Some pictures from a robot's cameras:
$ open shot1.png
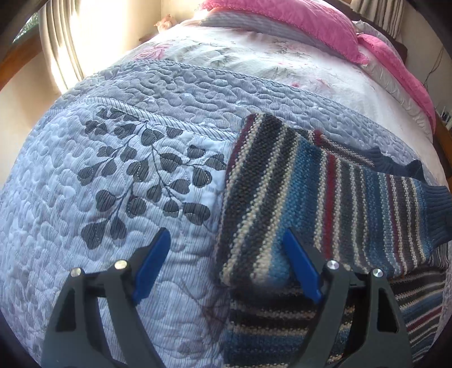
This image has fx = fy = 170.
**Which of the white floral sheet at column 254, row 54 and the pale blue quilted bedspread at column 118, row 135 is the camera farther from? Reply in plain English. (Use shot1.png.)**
I'd go with the white floral sheet.

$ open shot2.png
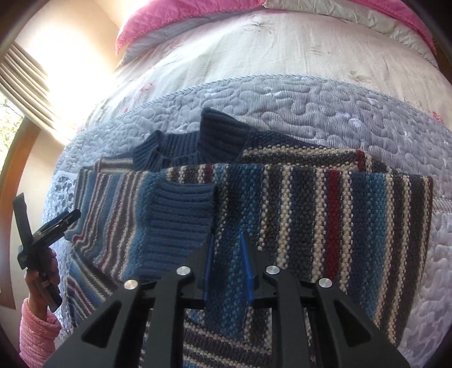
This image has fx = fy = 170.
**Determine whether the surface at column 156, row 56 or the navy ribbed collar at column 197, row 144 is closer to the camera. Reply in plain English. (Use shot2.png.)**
I'd say the navy ribbed collar at column 197, row 144.

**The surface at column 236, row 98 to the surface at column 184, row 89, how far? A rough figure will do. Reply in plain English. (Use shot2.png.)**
About 118 mm apart.

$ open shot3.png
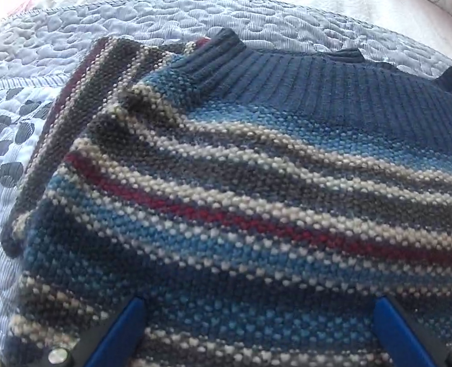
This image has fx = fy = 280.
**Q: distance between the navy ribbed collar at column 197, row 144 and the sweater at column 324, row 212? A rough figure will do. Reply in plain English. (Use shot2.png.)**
It comes to 136 mm.

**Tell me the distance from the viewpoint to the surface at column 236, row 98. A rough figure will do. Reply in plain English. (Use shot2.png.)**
199 mm or so.

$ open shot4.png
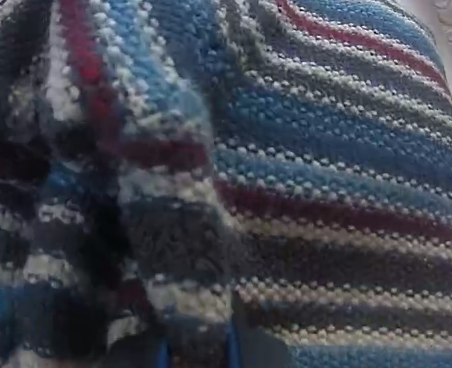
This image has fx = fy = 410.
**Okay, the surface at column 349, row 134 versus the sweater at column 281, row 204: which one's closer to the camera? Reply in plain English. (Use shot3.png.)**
It's the sweater at column 281, row 204.

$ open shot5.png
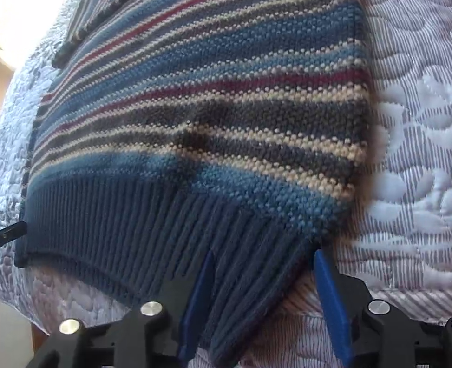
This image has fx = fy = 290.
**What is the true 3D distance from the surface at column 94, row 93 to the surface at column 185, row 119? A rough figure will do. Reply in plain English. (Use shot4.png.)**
That's roughly 26 mm.

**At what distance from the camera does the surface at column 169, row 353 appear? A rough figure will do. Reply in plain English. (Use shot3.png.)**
Roughly 95 mm.

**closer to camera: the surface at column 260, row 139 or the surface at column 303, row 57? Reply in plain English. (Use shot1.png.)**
The surface at column 260, row 139 is nearer.

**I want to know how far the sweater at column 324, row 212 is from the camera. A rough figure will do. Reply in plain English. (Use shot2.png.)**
Maybe 111 mm.

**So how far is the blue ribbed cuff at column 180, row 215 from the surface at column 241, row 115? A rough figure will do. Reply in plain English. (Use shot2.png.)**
Somewhere around 132 mm.

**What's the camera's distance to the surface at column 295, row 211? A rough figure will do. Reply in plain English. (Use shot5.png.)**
Roughly 131 mm from the viewpoint.

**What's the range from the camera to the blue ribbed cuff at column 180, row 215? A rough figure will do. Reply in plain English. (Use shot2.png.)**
That's 152 mm.

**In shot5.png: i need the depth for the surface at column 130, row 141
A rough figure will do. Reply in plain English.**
Its depth is about 221 mm.

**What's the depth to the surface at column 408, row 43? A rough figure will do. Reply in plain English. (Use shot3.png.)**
Depth: 270 mm.

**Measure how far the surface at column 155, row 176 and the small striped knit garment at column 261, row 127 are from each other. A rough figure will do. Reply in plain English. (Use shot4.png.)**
Somewhere around 52 mm.

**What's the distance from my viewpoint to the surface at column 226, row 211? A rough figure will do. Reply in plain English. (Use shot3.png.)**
About 124 mm from the camera.

